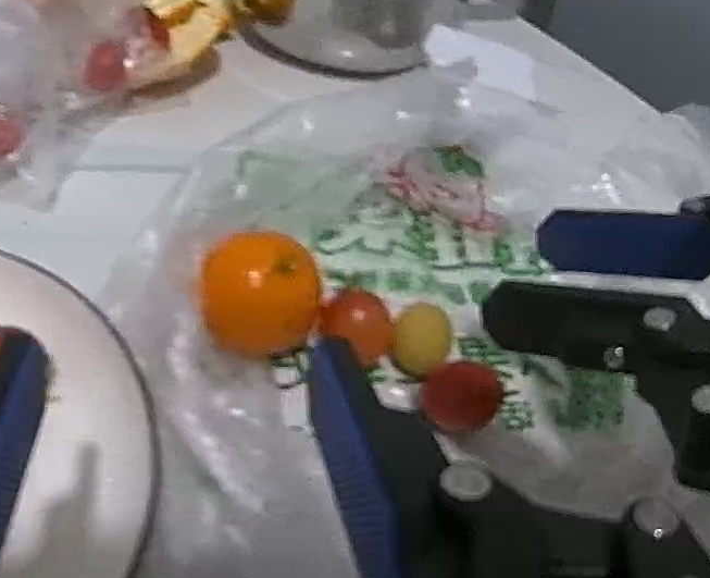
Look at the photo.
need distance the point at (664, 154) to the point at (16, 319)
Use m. As the crow flies, the point at (664, 154) to the point at (16, 319) is 0.343 metres.
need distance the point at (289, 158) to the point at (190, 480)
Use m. As the crow flies, the point at (289, 158) to the point at (190, 480) is 0.132 metres.
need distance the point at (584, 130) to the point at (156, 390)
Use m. As the crow flies, the point at (584, 130) to the point at (156, 390) is 0.309 metres.
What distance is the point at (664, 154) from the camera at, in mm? Looking through the camera, the point at (664, 154) is about 354 millimetres away.
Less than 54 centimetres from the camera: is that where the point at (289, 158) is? yes
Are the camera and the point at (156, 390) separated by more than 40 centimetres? no
